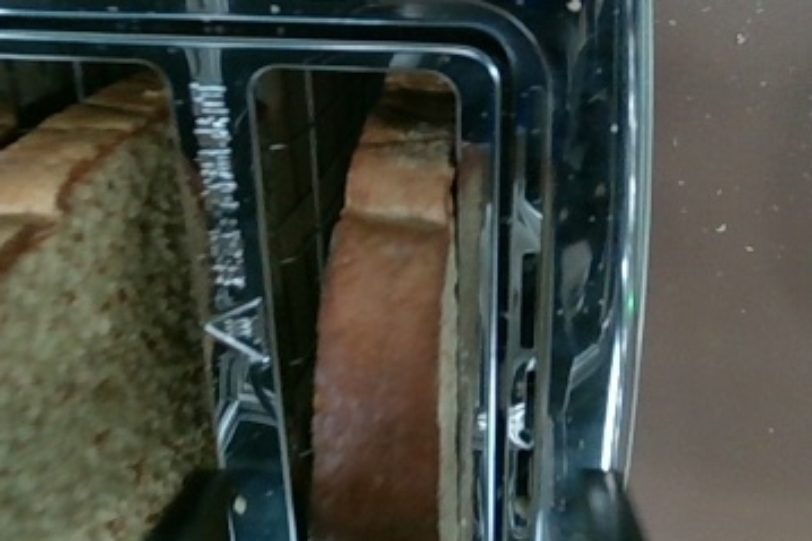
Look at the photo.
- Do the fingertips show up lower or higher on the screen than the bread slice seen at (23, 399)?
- Lower.
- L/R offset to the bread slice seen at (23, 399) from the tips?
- Left by 0.064 m.
